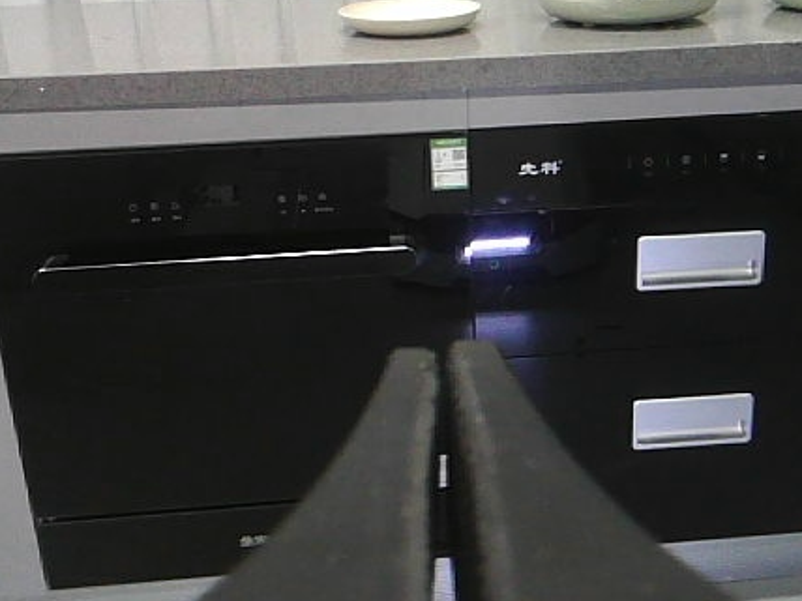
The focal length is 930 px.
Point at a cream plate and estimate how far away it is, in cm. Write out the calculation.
Position in the image: (433, 17)
Opposite edges: (341, 17), (475, 17)
Size in pixels = 475 - 341 = 134 px
Real size: about 17.6 cm
Depth = focal length * real size / size in pixels = 930 * 17.6 / 134 = 122.1 cm
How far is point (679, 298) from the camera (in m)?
1.212
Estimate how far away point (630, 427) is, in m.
1.271
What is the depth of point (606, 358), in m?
1.233
